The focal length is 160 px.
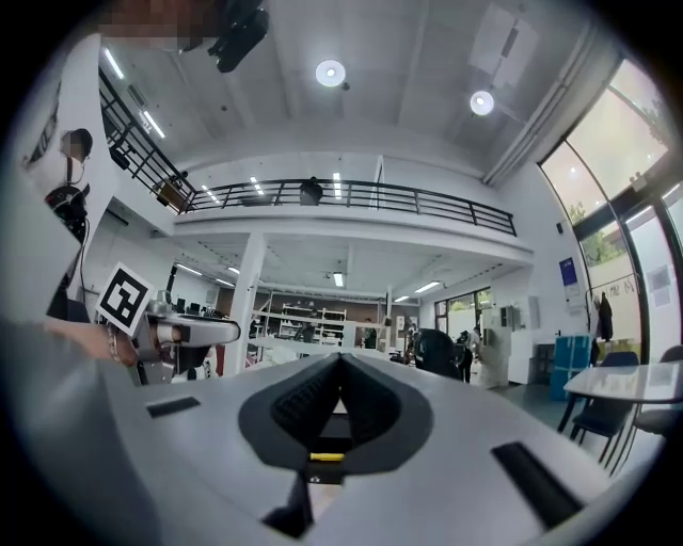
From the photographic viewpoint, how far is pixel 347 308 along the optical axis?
7.455 metres

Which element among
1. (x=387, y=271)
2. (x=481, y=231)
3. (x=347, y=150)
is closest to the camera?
(x=481, y=231)

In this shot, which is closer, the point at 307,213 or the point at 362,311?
the point at 307,213

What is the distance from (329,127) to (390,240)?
12.503 ft

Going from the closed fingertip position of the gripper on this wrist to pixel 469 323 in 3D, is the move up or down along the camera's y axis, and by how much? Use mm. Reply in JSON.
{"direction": "down", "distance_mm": 1662}

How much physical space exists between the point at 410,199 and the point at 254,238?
2.942 meters

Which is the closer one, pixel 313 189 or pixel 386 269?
pixel 313 189

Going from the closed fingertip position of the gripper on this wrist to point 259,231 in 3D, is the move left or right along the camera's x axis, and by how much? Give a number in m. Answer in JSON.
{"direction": "left", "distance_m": 1.376}

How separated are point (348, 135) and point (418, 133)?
2.018 metres

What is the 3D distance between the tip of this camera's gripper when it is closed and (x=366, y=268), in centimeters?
420.5

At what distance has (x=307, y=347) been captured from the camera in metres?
2.458

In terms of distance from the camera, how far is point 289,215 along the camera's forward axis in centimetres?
237.8

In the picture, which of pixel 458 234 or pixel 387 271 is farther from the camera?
pixel 387 271

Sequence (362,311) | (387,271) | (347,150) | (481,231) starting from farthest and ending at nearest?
(362,311) > (387,271) > (347,150) > (481,231)

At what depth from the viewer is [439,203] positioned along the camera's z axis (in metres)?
2.822

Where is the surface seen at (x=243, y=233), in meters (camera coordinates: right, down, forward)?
(-1.706, -0.690, 2.397)

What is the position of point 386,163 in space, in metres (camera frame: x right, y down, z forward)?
(0.998, -2.653, 3.349)

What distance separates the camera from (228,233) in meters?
2.401

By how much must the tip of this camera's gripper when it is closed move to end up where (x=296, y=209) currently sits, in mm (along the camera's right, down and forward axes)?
(-769, -1073, 2270)

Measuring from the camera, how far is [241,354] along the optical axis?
1945mm

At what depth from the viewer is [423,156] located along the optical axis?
321.7 centimetres

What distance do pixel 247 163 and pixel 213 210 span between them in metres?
4.059

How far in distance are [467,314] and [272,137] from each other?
8272mm

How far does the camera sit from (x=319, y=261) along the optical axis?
166.17 inches

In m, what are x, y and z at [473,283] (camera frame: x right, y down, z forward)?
(4.123, 0.296, 4.369)

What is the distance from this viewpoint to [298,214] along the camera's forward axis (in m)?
2.354

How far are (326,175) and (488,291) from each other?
682.7cm
